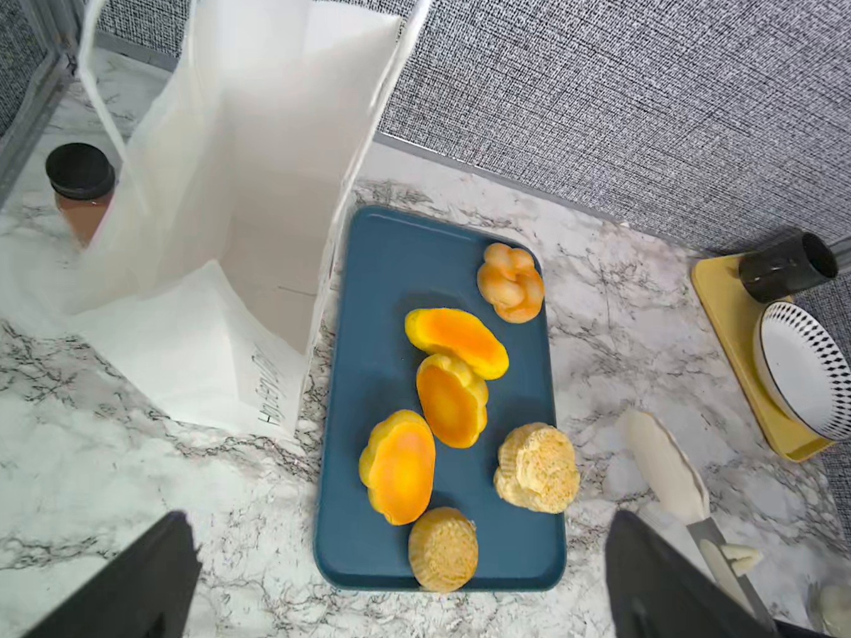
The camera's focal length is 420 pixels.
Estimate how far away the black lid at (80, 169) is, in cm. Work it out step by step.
Actual span ≈ 4.5 cm
Endpoints: (80, 143), (80, 199)
Span in pixels = 199 - 143 = 56 px
Depth = focal length * actual span / span in pixels = 420 * 4.5 / 56 = 33.8 cm
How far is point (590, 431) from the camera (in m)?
0.526
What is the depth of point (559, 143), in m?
0.603
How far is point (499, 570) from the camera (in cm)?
42.9
